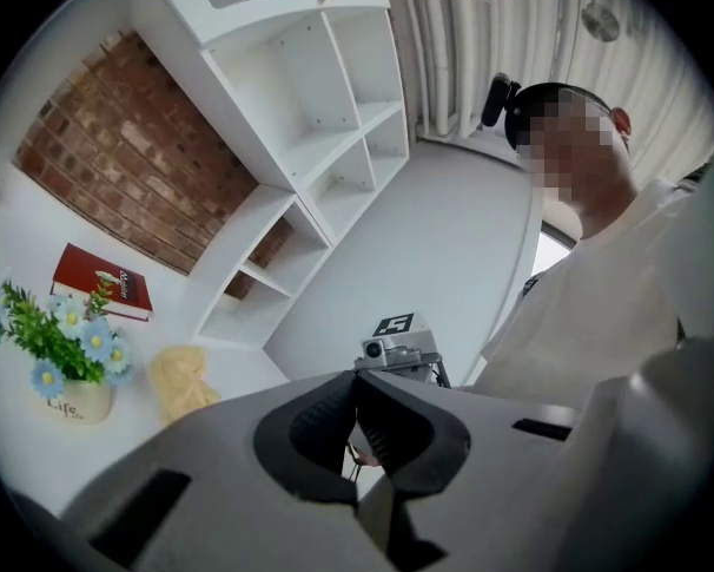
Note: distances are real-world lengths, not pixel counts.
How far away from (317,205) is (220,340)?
2.289 ft

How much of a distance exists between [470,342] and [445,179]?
3.612 feet

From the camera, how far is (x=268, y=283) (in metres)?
0.533

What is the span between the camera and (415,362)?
0.573 ft

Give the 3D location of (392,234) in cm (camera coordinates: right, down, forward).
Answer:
(21.6, -31.2, 103.4)

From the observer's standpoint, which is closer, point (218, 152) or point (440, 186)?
point (218, 152)

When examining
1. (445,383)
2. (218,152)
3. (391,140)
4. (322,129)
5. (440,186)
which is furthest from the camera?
(440,186)

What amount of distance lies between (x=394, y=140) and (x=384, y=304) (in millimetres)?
846

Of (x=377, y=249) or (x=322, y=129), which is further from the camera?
(x=377, y=249)

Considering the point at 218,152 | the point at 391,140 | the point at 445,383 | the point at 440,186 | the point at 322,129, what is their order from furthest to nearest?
1. the point at 440,186
2. the point at 391,140
3. the point at 322,129
4. the point at 218,152
5. the point at 445,383

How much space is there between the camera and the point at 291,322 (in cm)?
100.1

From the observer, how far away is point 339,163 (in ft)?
2.293

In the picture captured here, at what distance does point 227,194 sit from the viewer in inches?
20.98

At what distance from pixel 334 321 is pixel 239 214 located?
26.32 inches

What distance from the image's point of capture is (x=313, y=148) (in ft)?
1.662

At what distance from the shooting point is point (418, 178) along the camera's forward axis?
1156mm

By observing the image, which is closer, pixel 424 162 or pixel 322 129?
pixel 322 129

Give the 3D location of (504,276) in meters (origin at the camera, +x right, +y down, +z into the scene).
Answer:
(0.789, -0.048, 0.793)

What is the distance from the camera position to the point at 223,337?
0.493 meters

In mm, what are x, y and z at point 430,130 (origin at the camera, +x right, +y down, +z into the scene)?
(588, -1232, 1080)

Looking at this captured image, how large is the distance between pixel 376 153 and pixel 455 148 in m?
0.968

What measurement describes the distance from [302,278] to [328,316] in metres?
0.347

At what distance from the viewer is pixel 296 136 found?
0.551 m
